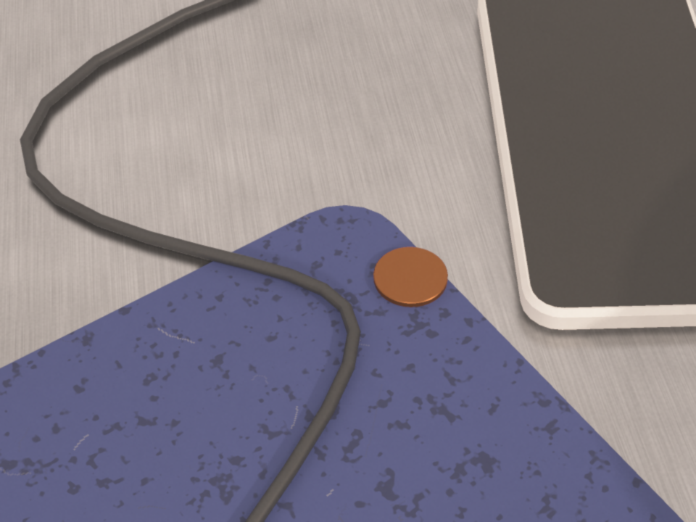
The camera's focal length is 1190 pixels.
Depth to the coin at column 410, row 277, please. -> around 32.0 cm
Does the spot at pixel column 464, row 129 appear deeper in the image than the spot at pixel column 683, row 286? Answer yes or no. -> yes
Of the two, the spot at pixel column 491, row 86 and the spot at pixel column 623, row 254, which one is farther back? -> the spot at pixel column 491, row 86
I'd like the distance from the camera to the spot at pixel column 620, row 98. -> around 35.7 cm
Say how far the spot at pixel column 683, row 286 is from the coin at column 410, row 277. -> around 7.1 cm
